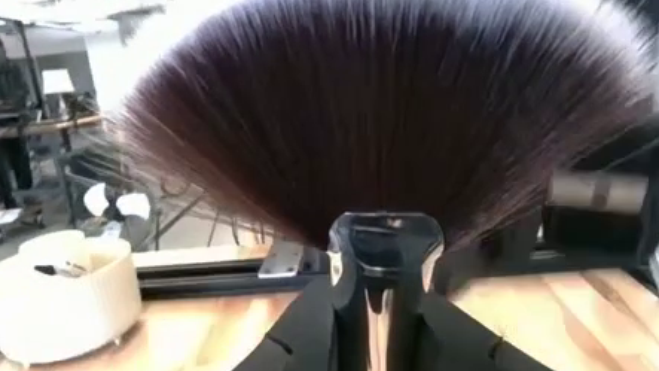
Tell me the distance from the camera to the fan brush @ (375, 121). (in mm) Use a full sentence.
Answer:
The estimated depth of the fan brush @ (375, 121) from the camera is 76 millimeters.
The surface at (650, 160) or the surface at (634, 362): which one is farther away from the camera? Use a full sentence.
Answer:
Between the surface at (634, 362) and the surface at (650, 160), the one that lies farther from the camera is the surface at (634, 362).
Camera-wise, the surface at (564, 30) or the cup @ (60, 297), which is closer? Use a full sentence.
Answer:
Out of the surface at (564, 30) and the cup @ (60, 297), closest to the camera is the surface at (564, 30).
How far is the surface at (607, 18) from the cup @ (60, 297)? (in mm) Use a full sentence.
Answer:
Going straight from the surface at (607, 18) to the cup @ (60, 297) covers 509 millimeters.
How far from the camera would you say the surface at (414, 178) is? (in mm) Use a full sentence.
Answer:
The z-distance from the camera to the surface at (414, 178) is 79 millimeters.
how about the surface at (423, 350), is it farther than 40 millimeters from the camera
Answer:
yes
how far away is the fan brush @ (375, 121) from the surface at (650, 160)
(in mm) Use a full sentence.
Answer:
Measured in 3D, the distance from the surface at (650, 160) to the fan brush @ (375, 121) is 145 millimeters.
